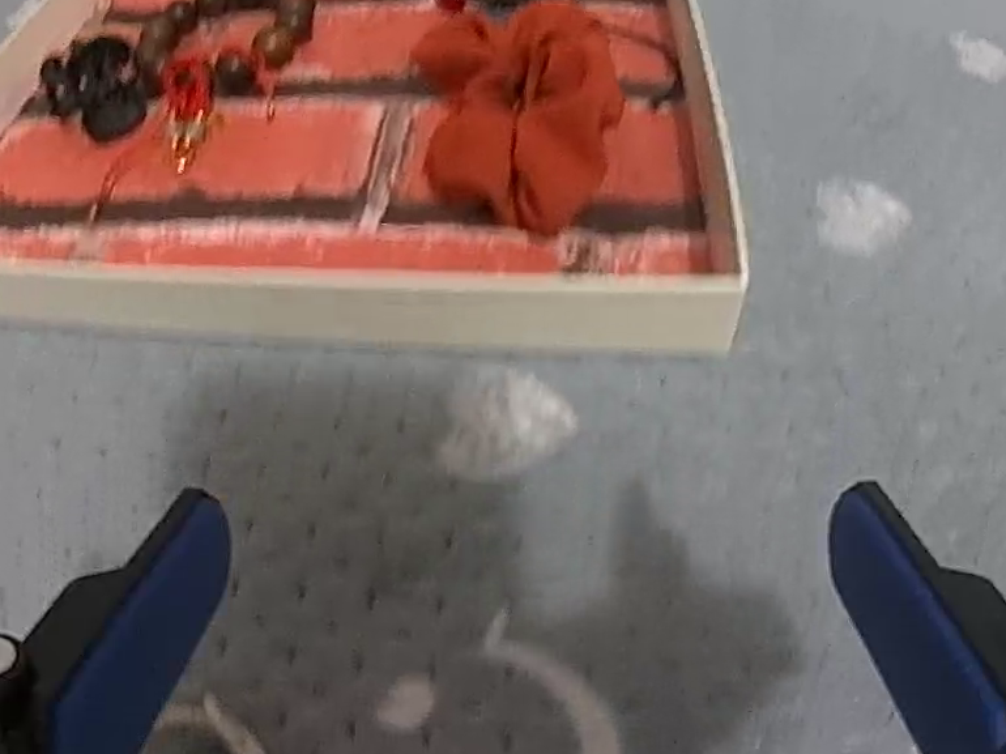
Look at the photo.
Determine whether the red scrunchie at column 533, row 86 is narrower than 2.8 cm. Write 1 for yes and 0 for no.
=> 0
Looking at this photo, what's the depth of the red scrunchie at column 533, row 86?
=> Around 27.3 cm.
